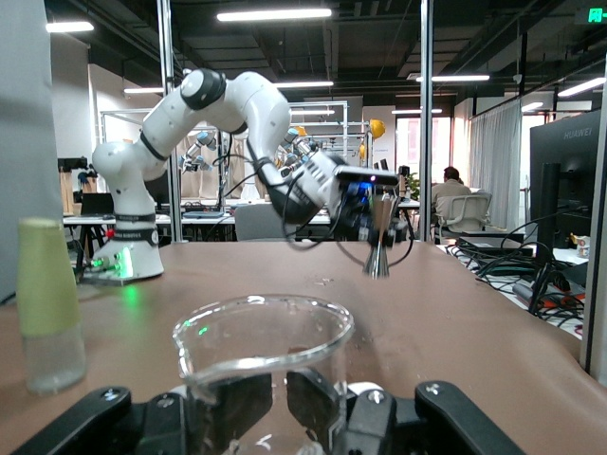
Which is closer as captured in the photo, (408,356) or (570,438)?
(570,438)

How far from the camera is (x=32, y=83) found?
1.634 m

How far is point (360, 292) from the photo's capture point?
0.936 meters

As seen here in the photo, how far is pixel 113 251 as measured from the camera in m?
1.035

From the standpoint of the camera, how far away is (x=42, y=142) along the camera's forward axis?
1.705m

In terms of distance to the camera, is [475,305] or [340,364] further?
[475,305]

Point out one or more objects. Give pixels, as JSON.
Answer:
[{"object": "clear glass cup", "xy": [263, 355]}]

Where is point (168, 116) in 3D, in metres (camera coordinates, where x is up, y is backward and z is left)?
(0.279, -0.900, 0.338)

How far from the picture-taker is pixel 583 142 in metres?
0.926

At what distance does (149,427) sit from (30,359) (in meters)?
0.527

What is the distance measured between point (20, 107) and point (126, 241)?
3.468ft

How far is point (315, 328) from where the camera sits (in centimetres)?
14.6

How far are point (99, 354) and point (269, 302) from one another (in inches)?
22.97

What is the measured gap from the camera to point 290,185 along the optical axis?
0.695 metres

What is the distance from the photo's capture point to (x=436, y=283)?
1006 millimetres

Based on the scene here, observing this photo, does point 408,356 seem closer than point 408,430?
No

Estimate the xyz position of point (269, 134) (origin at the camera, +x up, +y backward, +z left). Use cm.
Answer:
(20.2, -78.1, 7.6)

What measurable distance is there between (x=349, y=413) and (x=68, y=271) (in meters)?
0.530
